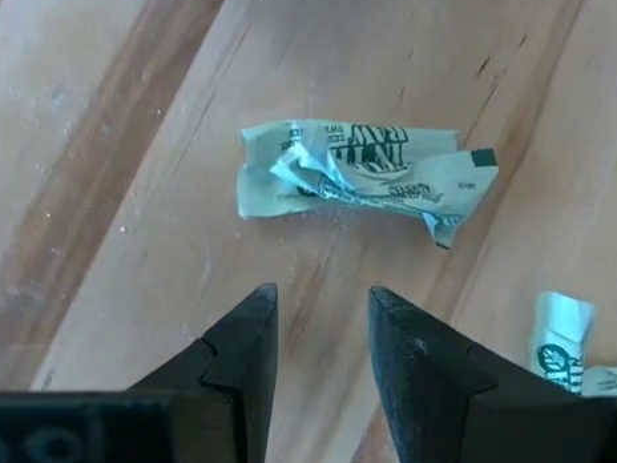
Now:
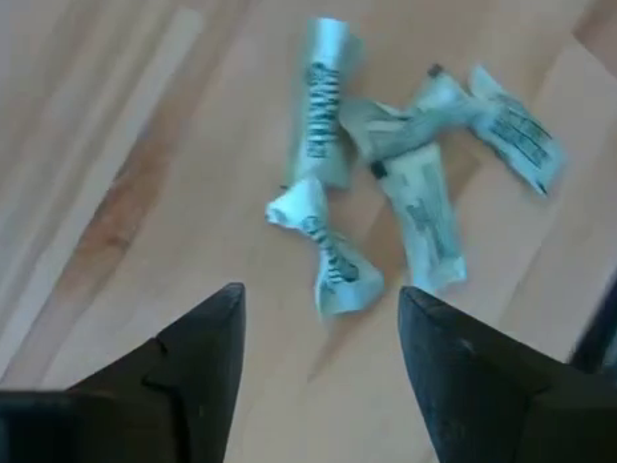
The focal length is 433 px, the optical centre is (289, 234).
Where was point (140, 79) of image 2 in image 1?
[354, 391]
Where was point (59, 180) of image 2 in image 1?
out of view
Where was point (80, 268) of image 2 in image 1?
out of view
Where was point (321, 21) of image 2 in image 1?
[554, 295]
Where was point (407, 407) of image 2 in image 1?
out of view
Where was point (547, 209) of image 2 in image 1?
out of view
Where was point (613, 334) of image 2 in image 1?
out of view
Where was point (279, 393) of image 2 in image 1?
out of view
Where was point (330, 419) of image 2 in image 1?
out of view
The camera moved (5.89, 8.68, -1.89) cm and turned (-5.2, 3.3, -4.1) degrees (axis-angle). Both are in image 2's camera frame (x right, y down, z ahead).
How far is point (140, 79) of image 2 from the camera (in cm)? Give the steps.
Match in image 1: (354, 391)
Lens distortion: small
Without the rotation = (354, 391) rotated by (5.2, -3.3, 4.1) degrees = (318, 350)
Shift in y = 350 - 79 = 271 px
Pixels from centre = 350 - 234 = 116 px
Depth = (focal length · move down - pixels from centre · move ahead) / shift = (433 · 8.68 - 116 · (-1.89)) / 271 = (3758.44 - (-219.24)) / 271 = 3977.68 / 271 = 14.7 cm
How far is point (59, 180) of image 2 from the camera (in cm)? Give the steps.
Match in image 1: out of view, so can't triangulate
Depth ≈ 14.3 cm
